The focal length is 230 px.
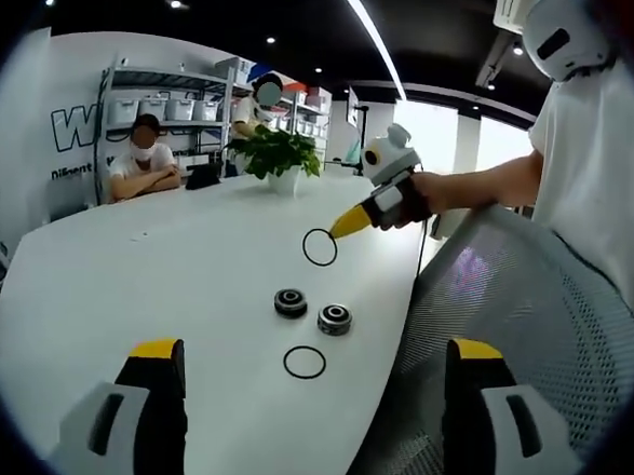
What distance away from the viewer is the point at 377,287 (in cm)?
35.9

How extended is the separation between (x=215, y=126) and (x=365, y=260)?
2.777 metres

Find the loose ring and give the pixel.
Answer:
[305, 362]

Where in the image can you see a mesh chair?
[501, 299]

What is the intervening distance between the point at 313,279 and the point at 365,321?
0.119 m

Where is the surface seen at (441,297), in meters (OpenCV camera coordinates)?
(0.180, 0.087, 0.290)

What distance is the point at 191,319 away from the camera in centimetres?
24.6

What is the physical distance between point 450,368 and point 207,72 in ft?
12.255

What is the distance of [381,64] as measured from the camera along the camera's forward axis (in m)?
3.735

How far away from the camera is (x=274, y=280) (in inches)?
14.04

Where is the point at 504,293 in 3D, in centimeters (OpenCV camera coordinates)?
(19.1, 5.7, 17.0)

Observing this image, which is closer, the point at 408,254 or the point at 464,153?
the point at 408,254

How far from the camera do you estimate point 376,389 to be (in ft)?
0.601

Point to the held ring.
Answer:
(321,248)

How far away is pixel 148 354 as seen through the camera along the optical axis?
7.2 centimetres

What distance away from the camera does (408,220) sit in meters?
0.325

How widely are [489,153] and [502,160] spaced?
0.403 m

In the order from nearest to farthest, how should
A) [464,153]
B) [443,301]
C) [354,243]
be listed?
1. [443,301]
2. [354,243]
3. [464,153]

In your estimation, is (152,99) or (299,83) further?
(299,83)

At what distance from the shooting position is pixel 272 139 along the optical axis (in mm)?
908
